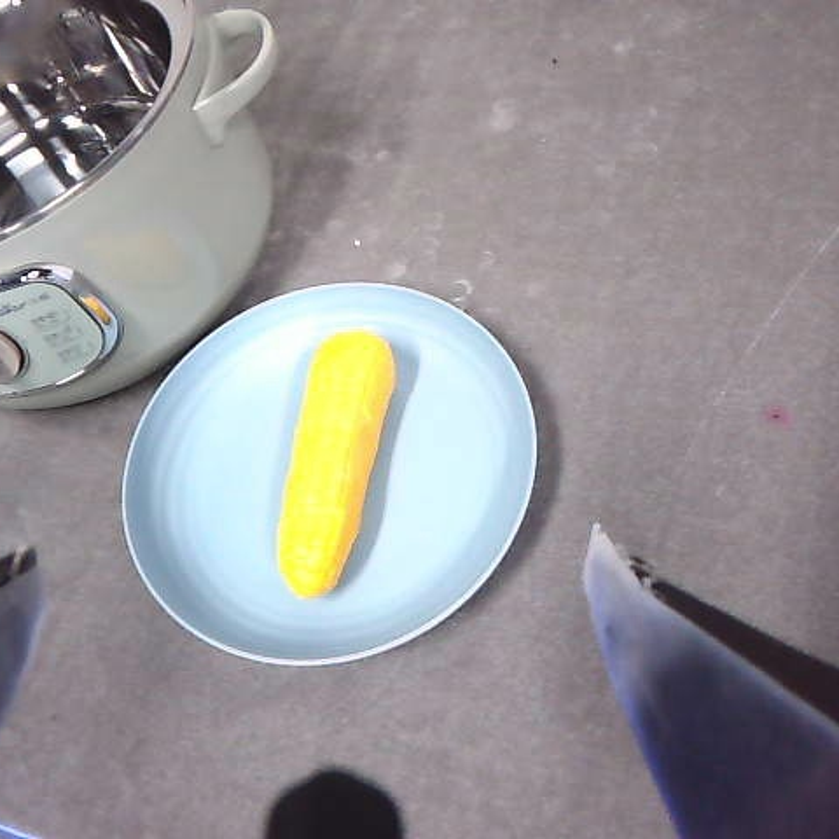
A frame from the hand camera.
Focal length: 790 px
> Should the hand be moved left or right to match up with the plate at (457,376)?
right
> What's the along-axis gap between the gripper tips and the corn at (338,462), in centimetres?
20
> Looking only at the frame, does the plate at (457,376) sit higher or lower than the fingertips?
higher
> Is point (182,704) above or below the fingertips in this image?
below
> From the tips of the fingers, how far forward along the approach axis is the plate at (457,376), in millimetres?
253
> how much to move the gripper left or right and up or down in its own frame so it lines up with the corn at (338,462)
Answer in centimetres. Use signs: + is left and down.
(-1, 7)
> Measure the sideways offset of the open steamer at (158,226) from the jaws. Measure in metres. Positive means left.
0.08
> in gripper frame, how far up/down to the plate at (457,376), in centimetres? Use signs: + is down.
5
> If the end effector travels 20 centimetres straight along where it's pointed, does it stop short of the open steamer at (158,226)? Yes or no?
yes
